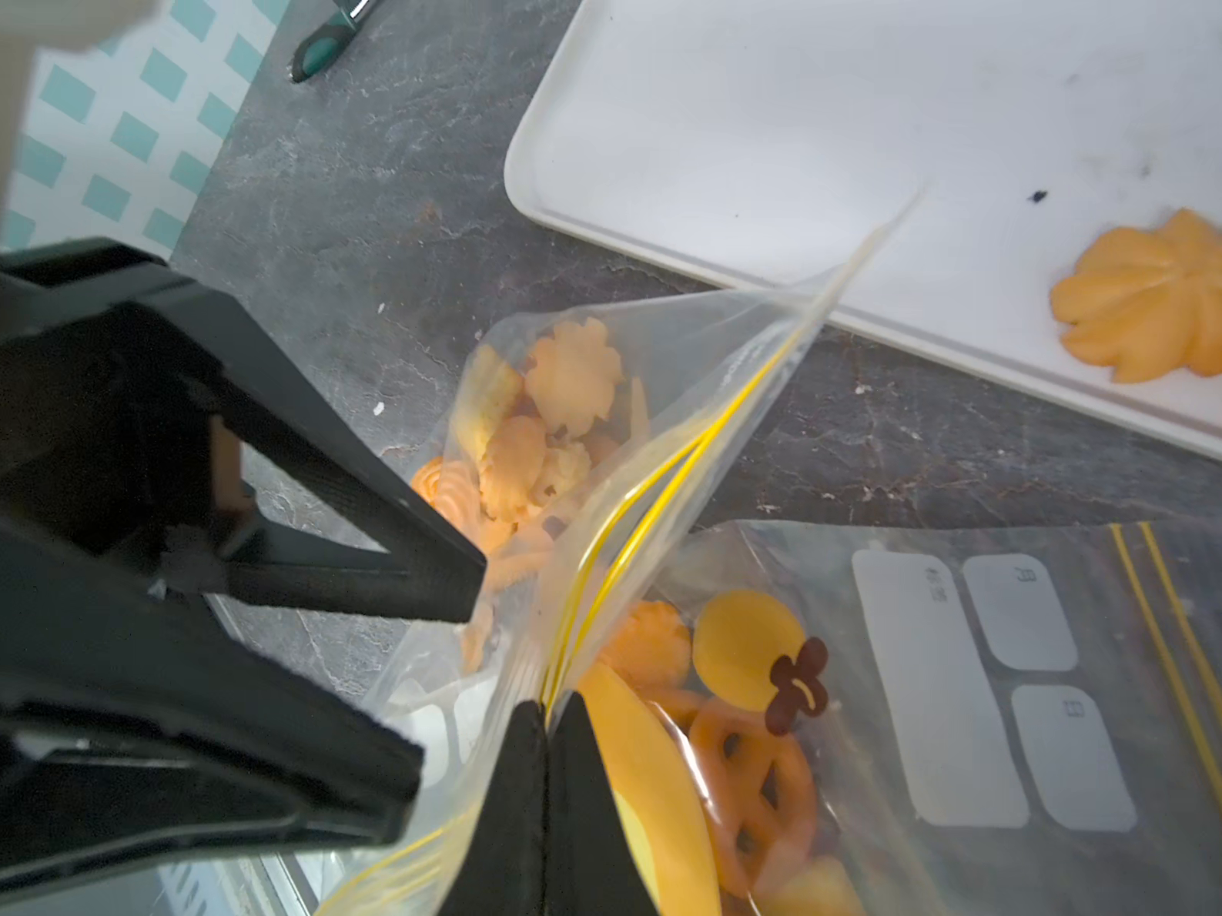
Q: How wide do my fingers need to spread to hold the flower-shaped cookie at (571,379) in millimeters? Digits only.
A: 40
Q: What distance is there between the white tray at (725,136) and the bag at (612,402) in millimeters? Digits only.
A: 115
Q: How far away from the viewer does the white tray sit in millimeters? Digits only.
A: 216
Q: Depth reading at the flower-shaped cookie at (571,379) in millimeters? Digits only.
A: 220
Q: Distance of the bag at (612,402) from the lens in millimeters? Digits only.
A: 209
